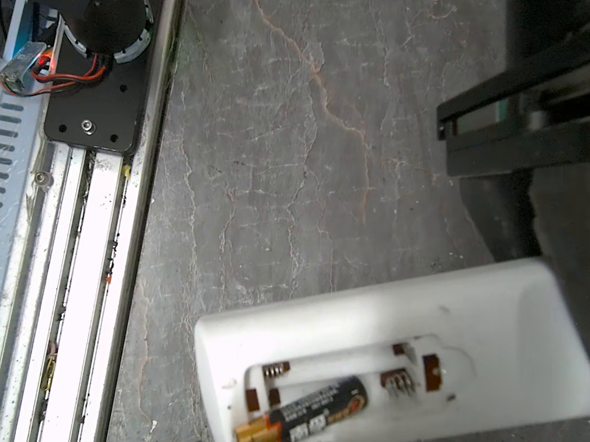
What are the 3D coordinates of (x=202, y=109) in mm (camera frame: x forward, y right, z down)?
(318, -81, -89)

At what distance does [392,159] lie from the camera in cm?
34.1

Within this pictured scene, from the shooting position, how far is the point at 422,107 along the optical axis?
355 mm

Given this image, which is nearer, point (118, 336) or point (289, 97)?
point (118, 336)

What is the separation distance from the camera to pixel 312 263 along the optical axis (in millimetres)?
311

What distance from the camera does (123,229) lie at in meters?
0.289

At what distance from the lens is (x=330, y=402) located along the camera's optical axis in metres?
0.109

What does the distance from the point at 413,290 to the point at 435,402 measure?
3.3 cm

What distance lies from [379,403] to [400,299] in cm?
3.1

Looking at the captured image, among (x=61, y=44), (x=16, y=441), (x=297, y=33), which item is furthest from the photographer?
(x=297, y=33)

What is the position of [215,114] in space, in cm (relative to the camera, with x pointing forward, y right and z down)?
(31.9, -7.0, -8.5)

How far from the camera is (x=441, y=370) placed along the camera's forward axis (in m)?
0.112

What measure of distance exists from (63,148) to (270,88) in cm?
17.9

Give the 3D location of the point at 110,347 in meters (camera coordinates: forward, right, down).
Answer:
(0.270, -0.145, 0.093)

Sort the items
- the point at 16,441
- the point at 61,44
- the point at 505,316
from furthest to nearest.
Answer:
the point at 61,44 → the point at 16,441 → the point at 505,316

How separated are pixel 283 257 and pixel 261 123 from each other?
4.41 inches

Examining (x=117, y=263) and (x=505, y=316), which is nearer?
(x=505, y=316)

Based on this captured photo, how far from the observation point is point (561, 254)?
0.104 meters

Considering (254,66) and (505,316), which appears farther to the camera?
(254,66)

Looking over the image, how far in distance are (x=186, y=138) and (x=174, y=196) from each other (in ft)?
0.157

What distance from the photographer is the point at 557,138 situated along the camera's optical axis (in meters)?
0.096

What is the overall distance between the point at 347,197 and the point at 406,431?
229mm

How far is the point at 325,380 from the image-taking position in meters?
0.116
